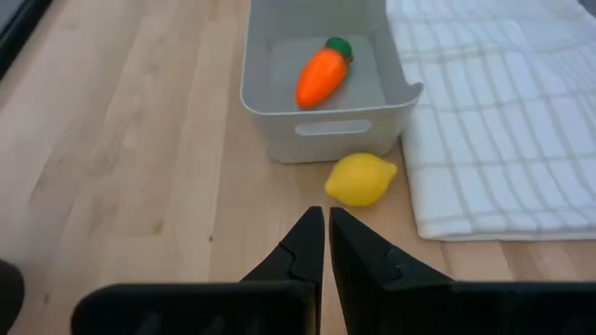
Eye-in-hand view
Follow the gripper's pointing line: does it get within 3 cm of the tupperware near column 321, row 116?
Yep.

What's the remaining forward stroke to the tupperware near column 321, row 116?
0.118 m along the approach axis.

